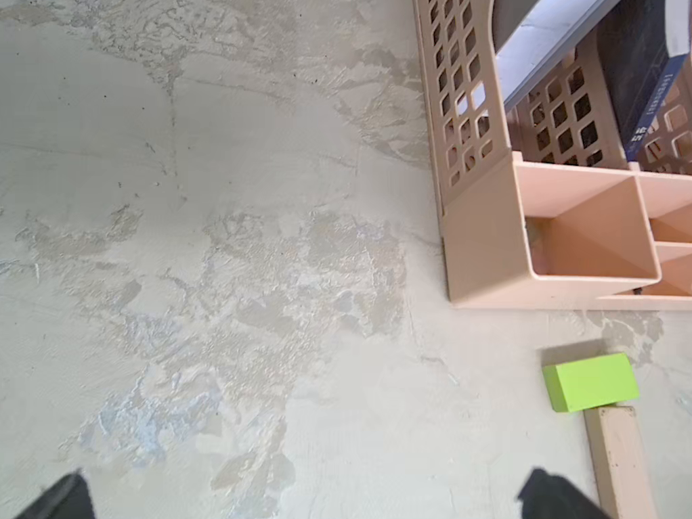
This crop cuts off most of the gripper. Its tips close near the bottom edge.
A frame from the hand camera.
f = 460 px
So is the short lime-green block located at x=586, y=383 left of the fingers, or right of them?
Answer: Right.
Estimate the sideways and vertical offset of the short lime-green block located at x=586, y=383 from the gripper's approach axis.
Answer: Right: 181 mm, down: 134 mm.
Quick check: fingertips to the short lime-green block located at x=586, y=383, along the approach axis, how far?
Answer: 176 mm.
